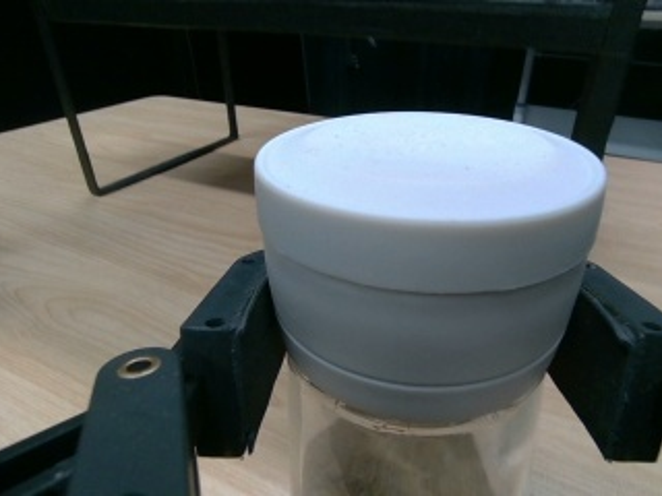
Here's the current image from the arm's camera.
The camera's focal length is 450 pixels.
Taking depth into account, the spot at pixel (613, 435) and the spot at pixel (412, 69) are 213 centimeters apart.
Taking depth into account, the spot at pixel (387, 54) and the spot at pixel (367, 319) are 216 centimeters apart.
Taking depth into account, the spot at pixel (470, 298) and the spot at pixel (178, 195) are 44 centimeters apart.
In this image, the depth of the spot at pixel (470, 298) is roughly 6 centimeters.
The spot at pixel (412, 69) appears at a camera distance of 200 centimeters.
Looking through the camera, the spot at pixel (367, 319) is about 6 centimeters away.
The camera sees the spot at pixel (387, 54) at a depth of 202 centimeters.
Measured from the camera, the spot at pixel (613, 435) is 7 centimeters away.
